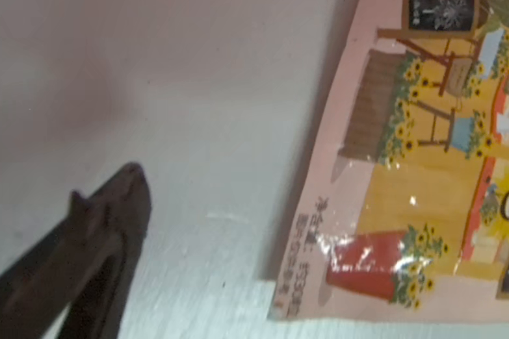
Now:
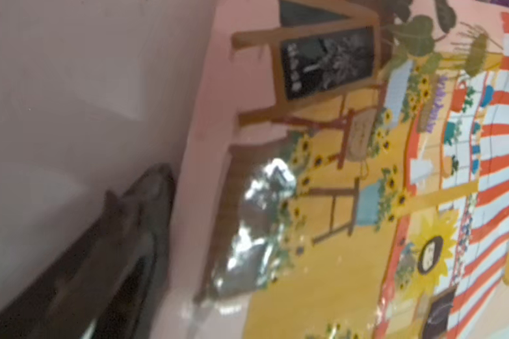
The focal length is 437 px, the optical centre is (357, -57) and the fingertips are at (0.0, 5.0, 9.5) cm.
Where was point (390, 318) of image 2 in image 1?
[474, 245]
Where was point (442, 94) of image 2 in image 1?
out of view
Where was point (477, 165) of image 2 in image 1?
out of view
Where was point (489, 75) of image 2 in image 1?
out of view
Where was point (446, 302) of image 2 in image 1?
out of view
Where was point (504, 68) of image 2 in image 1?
out of view
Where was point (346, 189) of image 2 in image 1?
[444, 114]
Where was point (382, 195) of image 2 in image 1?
[472, 131]
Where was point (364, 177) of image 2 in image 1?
[458, 110]
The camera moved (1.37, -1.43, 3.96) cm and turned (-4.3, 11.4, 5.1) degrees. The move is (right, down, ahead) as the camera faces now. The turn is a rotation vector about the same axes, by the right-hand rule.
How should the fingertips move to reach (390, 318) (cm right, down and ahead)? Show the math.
In image 1: (474, 245)
Lens distortion: small
With the camera's turn undone = (474, 245) rotated by (4.3, -11.4, -5.1) degrees = (404, 182)
Shift in y = 182 - 318 = -136 px
Pixels from centre = 182 - (-57) = 239 px
Depth = (focal length * move down - pixels from centre * move ahead) / shift = (437 * (-1.43) - 239 * 3.96) / (-136) = (-624.91 - 946.44) / (-136) = -1571.35 / (-136) = 11.6 cm
Right of the camera ≈ 0.9 cm
Down from the camera ≈ 9.4 cm
Offset = (right, down, depth) - fingertips = (0.9, 9.4, 11.6) - (0.0, 5.0, 9.5) = (0.9, 4.4, 2.1) cm
Would the fingertips close on that exact spot? no
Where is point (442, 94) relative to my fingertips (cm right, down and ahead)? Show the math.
In image 1: out of view, so can't triangulate
Depth by eye ≈ 12.3 cm
Right of the camera ≈ 2.4 cm
Down from the camera ≈ 4.0 cm
Offset = (right, down, depth) - fingertips = (2.4, 4.0, 12.3) - (0.0, 5.0, 9.5) = (2.4, -1.0, 2.8) cm
Would the fingertips close on that exact spot? no
